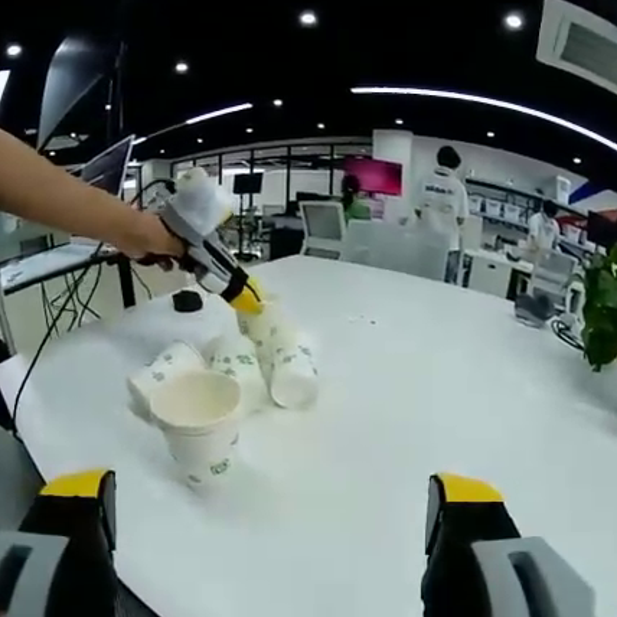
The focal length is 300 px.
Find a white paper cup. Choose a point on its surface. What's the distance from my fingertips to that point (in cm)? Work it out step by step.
Where the fingertips would meet: at (294, 453), depth ≈ 12.8 cm
White paper cup: at (234, 359), depth ≈ 34.7 cm
Ahead = object depth - fingertip depth = 34.7 - 12.8 = 21.9 cm
Right of the fingertips ≈ -5.1 cm
Down from the fingertips ≈ -2.1 cm
Straight-line distance = √(ahead² + right² + down²) = √(21.9² + (-5.1)² + (-2.1)²) = 22.6 cm
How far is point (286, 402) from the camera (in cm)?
35.7
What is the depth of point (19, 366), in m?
0.411
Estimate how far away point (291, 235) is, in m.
4.277
